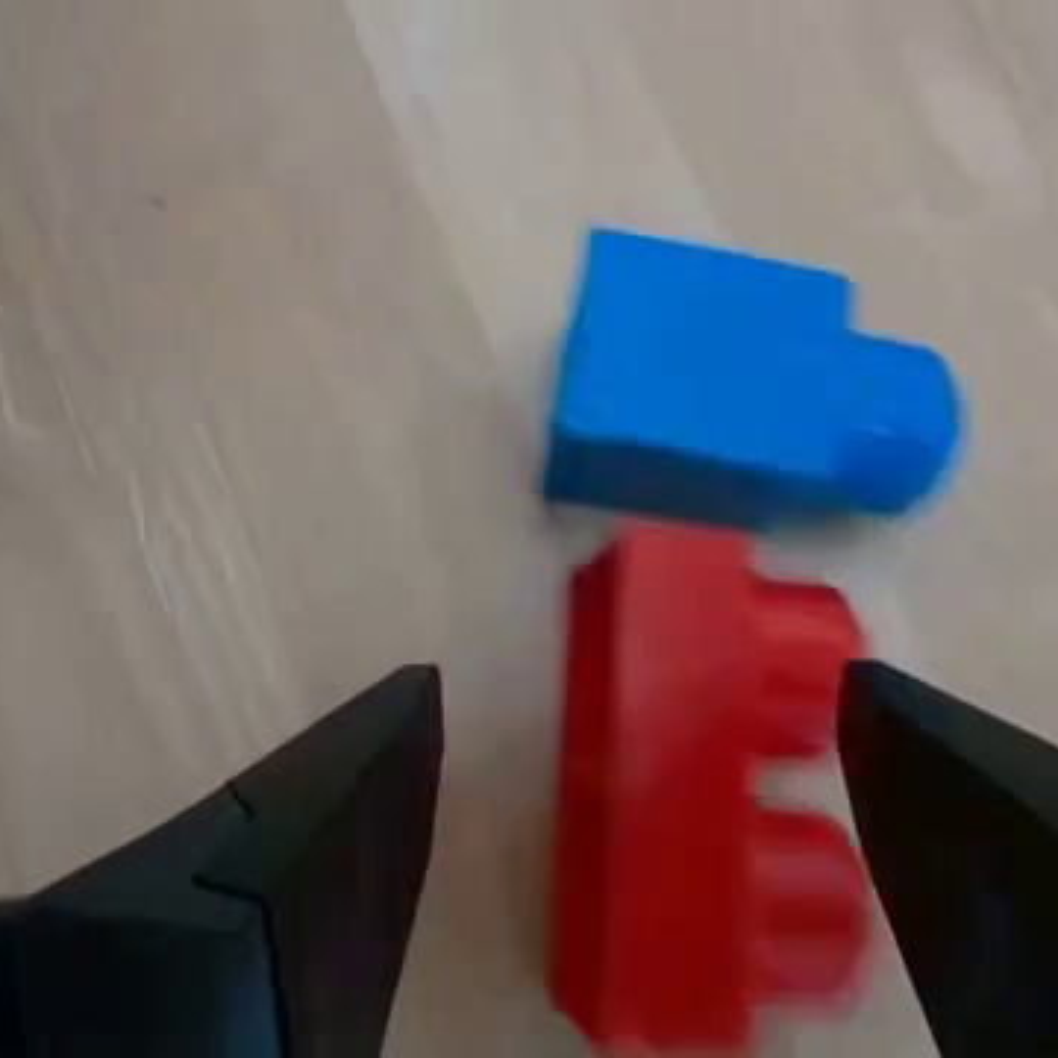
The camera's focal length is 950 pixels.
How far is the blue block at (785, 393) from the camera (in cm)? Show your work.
Physical size ≈ 5.9 cm
Endpoints: (558, 363), (963, 418)
Apparent size = √((963 − 558)² + (418 − 363)²) = 409 px
Distance = focal length × physical size ÷ apparent size = 950 × 5.9 ÷ 409 = 13.7 cm
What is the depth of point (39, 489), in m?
0.150
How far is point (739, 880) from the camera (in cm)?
11.3
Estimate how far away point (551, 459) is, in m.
0.138
